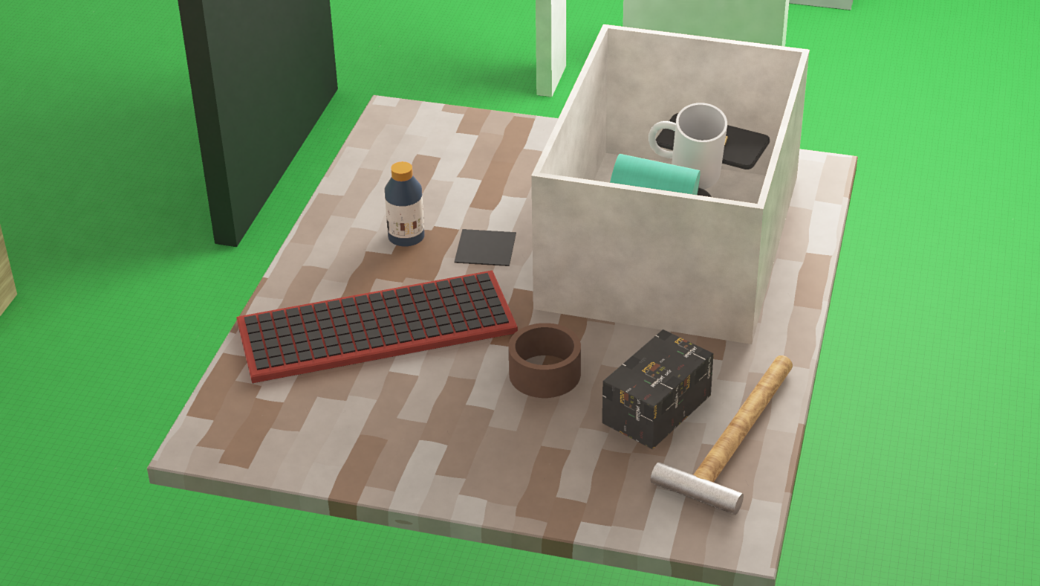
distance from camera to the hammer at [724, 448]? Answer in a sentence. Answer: I'd estimate 2.16 m.
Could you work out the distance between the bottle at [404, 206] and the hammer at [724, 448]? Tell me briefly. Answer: Roughly 0.61 m.
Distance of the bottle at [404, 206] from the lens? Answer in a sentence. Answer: It's 2.49 m away.
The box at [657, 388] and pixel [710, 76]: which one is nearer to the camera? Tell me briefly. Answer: Closer: the box at [657, 388]
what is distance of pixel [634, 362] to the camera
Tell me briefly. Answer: About 2.22 m.
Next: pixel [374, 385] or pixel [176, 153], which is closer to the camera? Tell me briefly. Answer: Should be pixel [374, 385].
